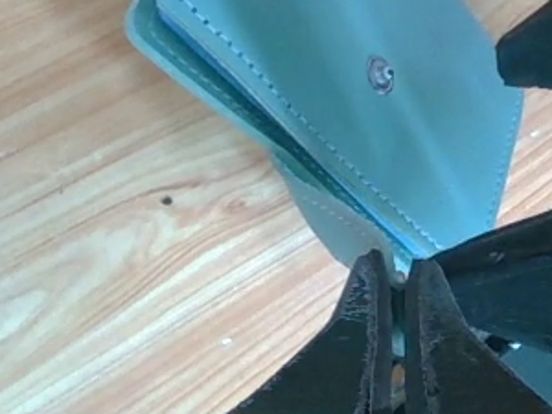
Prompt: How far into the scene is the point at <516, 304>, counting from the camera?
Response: About 13.7 centimetres.

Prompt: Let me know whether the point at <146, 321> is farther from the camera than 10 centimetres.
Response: yes

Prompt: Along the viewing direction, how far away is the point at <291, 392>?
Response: Close to 8.7 centimetres.

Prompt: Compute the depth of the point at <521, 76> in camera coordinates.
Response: Roughly 18.9 centimetres from the viewpoint.

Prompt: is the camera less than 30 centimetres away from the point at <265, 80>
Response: yes

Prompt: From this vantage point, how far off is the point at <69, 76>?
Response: Maybe 19.4 centimetres.

